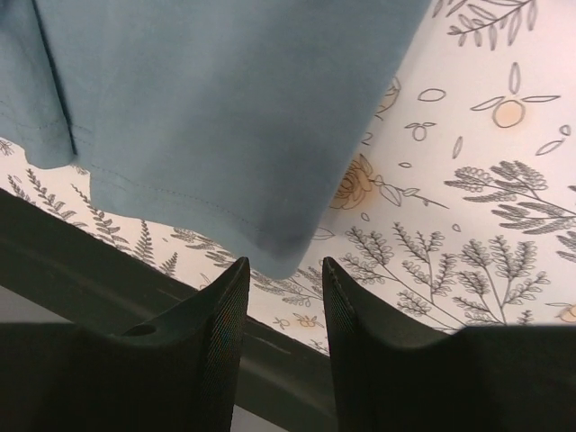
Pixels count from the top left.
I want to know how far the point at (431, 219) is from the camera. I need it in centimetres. 14.7
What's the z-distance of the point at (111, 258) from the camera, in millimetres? 228
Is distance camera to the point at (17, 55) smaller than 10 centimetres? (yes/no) no
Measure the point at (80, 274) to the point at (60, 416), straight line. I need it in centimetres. 25.2
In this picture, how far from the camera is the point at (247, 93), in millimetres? 130
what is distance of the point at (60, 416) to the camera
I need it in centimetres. 3.3
